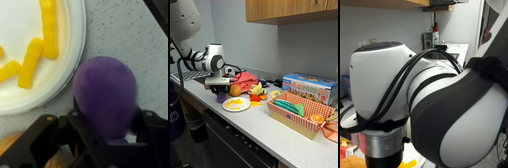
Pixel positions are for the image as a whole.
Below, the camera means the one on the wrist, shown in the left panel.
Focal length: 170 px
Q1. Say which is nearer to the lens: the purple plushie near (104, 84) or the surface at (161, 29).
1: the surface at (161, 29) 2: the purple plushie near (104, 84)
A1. 2

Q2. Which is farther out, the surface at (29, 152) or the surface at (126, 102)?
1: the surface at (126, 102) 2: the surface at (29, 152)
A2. 1

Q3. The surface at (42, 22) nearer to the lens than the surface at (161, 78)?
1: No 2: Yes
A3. 2

